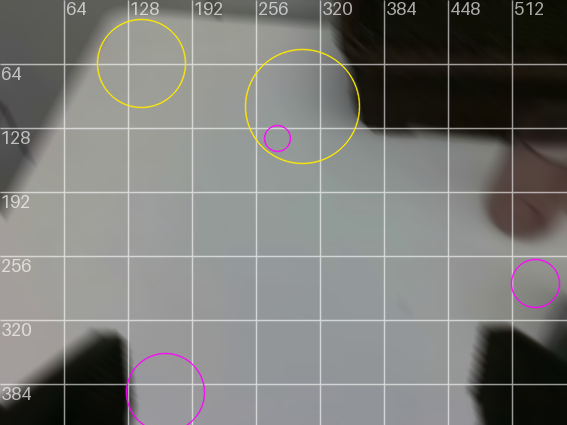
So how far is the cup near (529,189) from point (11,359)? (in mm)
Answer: 398 mm
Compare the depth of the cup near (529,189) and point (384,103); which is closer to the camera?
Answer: the cup near (529,189)
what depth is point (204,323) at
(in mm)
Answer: 403 mm
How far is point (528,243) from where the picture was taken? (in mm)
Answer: 456 mm
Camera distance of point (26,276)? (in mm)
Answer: 423 mm
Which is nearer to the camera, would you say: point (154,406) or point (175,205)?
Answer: point (154,406)
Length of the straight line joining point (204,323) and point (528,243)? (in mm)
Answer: 277 mm
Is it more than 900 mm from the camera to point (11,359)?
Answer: no
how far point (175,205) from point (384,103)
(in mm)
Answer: 213 mm
